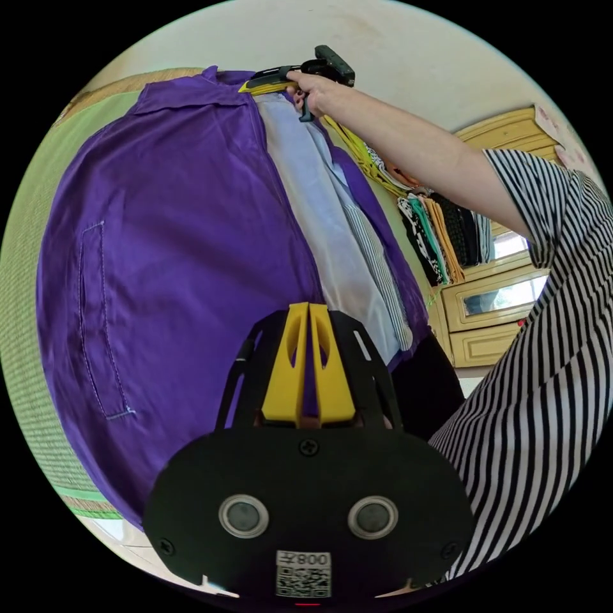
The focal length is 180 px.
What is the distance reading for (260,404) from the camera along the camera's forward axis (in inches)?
2.54

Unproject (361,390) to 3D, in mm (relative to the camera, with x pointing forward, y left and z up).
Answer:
(70, -22, -33)

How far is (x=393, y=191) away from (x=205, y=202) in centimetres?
65.7

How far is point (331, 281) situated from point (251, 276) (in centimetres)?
9.5

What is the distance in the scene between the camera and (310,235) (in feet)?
0.680

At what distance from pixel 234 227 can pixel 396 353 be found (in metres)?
0.297

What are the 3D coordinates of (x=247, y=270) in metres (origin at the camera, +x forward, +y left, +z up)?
(0.153, 0.055, 0.038)

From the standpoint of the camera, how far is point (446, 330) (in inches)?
44.74

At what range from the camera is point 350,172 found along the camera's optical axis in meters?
0.282

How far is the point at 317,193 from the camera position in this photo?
0.753 ft

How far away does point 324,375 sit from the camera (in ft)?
0.253

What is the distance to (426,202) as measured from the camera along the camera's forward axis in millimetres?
460

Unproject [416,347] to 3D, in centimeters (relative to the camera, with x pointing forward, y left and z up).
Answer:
(33.0, -22.2, -7.1)

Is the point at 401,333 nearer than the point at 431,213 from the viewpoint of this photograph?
Yes

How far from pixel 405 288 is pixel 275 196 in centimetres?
29.2

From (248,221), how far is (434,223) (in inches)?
23.59

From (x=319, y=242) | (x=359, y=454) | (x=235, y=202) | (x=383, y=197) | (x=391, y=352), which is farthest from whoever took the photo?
(x=383, y=197)

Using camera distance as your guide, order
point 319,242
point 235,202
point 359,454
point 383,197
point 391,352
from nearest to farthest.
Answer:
point 359,454, point 235,202, point 319,242, point 391,352, point 383,197

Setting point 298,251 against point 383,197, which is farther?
point 383,197

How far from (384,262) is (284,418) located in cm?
29.7

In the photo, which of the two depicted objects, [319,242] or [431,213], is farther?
[431,213]

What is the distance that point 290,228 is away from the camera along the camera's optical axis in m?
0.185

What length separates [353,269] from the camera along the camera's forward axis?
235mm
